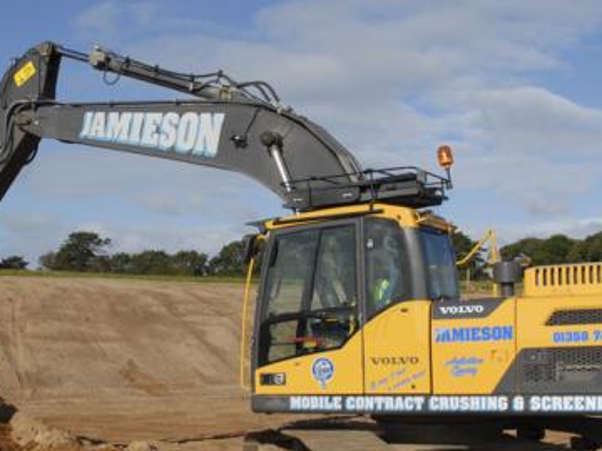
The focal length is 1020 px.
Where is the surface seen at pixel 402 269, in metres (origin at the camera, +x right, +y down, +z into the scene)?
(0.88, 0.39, 8.89)

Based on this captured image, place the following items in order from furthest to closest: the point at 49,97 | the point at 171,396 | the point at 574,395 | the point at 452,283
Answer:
the point at 171,396, the point at 49,97, the point at 452,283, the point at 574,395

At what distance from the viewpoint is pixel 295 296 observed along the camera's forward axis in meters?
9.54

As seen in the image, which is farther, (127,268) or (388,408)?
(127,268)

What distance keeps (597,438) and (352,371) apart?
2624 millimetres

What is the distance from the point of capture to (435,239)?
9379mm

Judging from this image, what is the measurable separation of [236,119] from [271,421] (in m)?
9.28

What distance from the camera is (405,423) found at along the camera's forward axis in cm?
951

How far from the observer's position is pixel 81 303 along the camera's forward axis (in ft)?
98.6

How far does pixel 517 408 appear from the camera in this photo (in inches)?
328

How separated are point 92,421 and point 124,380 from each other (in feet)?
18.3

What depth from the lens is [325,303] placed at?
9.28 m

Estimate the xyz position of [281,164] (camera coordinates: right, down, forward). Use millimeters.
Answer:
(-192, -601, 10066)

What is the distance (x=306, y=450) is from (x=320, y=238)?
7.18 feet

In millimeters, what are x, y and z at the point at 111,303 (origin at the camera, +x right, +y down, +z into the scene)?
(-5768, 2360, 30604)

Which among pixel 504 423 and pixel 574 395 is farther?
pixel 504 423

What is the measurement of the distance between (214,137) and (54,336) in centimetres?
1729

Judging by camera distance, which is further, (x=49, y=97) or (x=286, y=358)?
(x=49, y=97)

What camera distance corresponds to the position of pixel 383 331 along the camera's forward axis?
8.82 m

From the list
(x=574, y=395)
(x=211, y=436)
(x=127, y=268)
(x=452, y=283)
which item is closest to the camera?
(x=574, y=395)

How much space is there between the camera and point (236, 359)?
27.8m

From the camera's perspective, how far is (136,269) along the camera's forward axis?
63.6 meters

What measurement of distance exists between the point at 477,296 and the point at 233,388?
1621 cm
